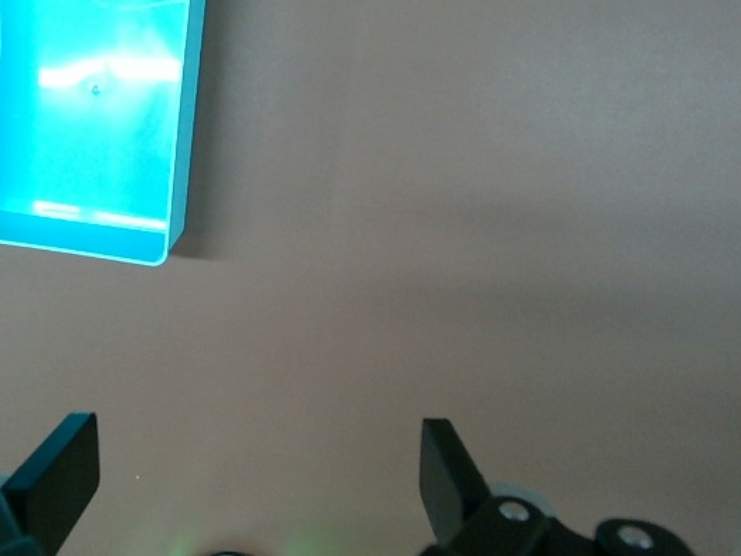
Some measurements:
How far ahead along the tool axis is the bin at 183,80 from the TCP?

0.37 m

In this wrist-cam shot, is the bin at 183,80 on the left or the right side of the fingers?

Left

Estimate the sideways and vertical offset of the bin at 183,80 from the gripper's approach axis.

Left 0.10 m and up 0.18 m

